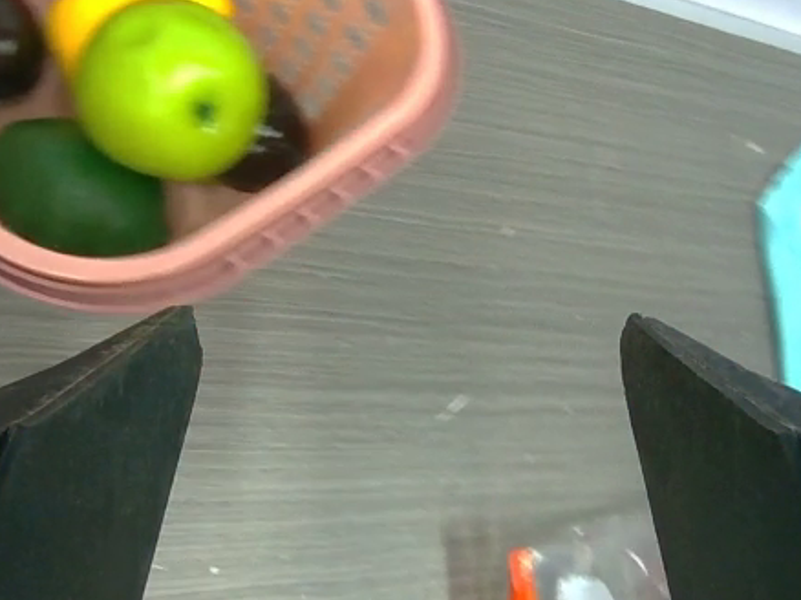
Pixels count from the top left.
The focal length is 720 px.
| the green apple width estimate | 8 cm |
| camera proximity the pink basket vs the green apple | the green apple |
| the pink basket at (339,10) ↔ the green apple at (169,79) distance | 9 cm |
